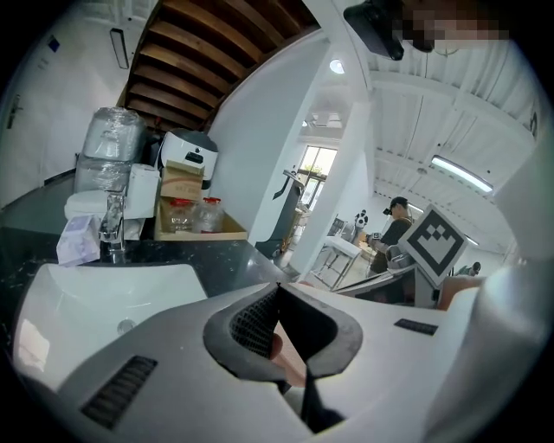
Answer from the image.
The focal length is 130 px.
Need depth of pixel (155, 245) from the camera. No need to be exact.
325 mm.
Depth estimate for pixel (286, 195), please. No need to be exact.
1417 mm.
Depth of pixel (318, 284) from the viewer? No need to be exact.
1782 mm.
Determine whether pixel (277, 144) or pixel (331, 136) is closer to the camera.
Pixel (277, 144).
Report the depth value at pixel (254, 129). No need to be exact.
1019 mm.
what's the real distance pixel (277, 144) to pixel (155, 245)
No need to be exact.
900 mm.
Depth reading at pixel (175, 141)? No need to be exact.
847 mm.
